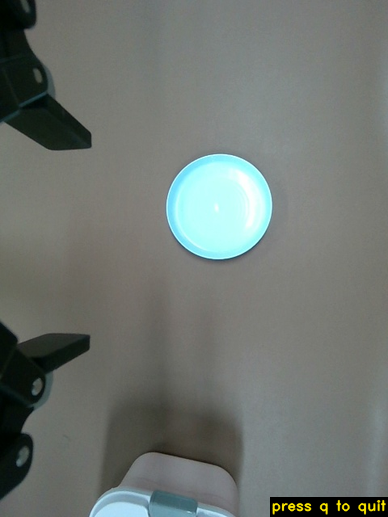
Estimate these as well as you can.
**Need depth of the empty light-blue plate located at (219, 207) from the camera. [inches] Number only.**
22.3

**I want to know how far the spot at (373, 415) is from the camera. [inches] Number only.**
20.9

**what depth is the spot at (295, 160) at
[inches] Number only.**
21.8

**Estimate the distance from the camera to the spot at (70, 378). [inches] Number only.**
23.9

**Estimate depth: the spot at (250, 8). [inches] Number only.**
22.3

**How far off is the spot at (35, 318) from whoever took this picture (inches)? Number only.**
24.3

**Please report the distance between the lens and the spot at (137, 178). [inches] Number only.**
23.3

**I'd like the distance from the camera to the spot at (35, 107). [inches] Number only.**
4.5

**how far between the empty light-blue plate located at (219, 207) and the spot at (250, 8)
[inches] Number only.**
14.6

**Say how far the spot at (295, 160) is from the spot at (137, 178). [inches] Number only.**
11.4

